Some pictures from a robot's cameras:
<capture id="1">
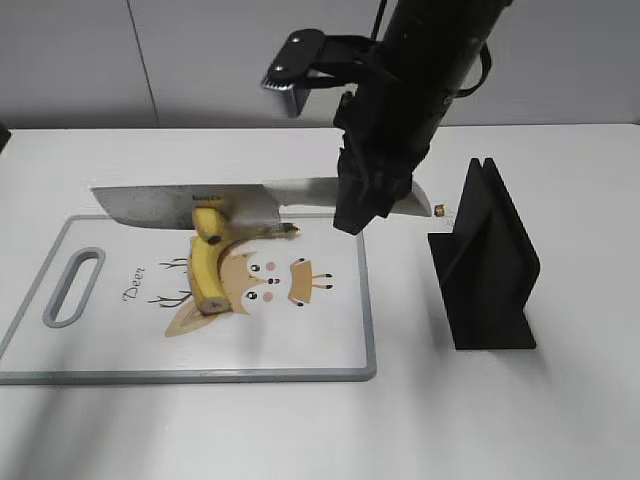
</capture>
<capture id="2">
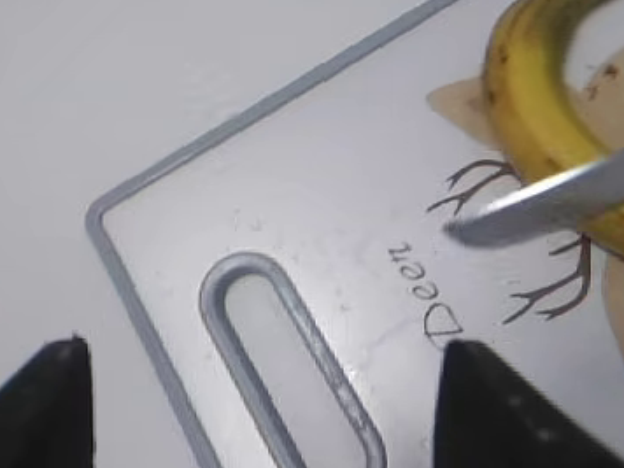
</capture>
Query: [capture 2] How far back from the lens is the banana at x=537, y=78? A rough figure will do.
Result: 0.34 m
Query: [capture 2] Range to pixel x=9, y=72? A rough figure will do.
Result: 0.42 m
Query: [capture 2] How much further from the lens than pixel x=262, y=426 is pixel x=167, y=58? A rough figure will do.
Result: 0.06 m
